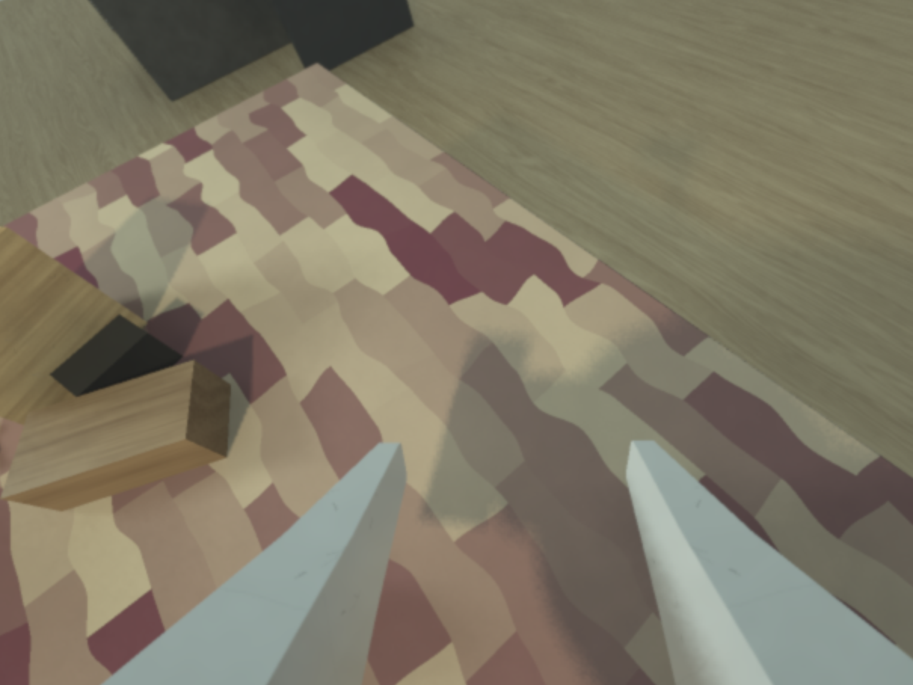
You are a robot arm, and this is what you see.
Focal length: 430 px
fingertip plane to the block at <121, 438>: 3.2 cm
fingertip proximity winner the block at <113, 358> vs the block at <26, 322>: The block at <113, 358>
fingertip-to-point <275, 338> distance: 14.3 cm
the block at <121, 438> L-R distance from jaws: Left 14.6 cm
jaws-to-point <355, 278> translation: Left 7.9 cm, up 1.7 cm and forward 11.4 cm
